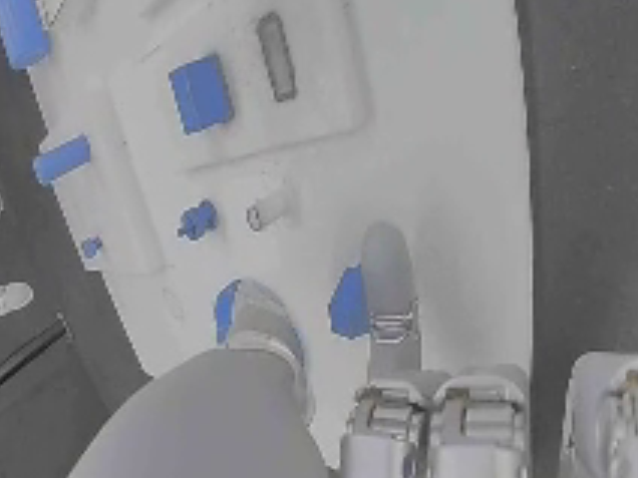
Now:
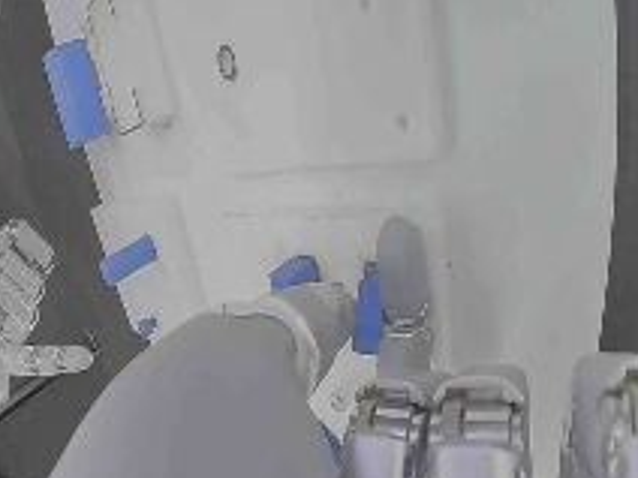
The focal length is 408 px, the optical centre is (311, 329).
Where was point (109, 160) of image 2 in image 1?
[52, 82]
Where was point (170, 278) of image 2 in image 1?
[106, 179]
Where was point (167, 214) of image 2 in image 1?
[100, 108]
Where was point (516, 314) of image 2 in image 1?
[418, 4]
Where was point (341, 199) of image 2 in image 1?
out of view
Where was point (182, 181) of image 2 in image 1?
[108, 60]
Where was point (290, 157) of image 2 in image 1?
out of view
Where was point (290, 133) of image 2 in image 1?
out of view
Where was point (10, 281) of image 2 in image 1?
out of view
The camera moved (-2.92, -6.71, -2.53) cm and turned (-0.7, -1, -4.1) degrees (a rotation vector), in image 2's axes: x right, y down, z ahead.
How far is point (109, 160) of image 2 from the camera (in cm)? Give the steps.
Match in image 1: (52, 82)
Lens distortion: too large to triangulate
Depth: about 29.5 cm
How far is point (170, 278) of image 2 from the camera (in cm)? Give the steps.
Match in image 1: (106, 179)
Lens distortion: too large to triangulate
Depth: about 26.9 cm
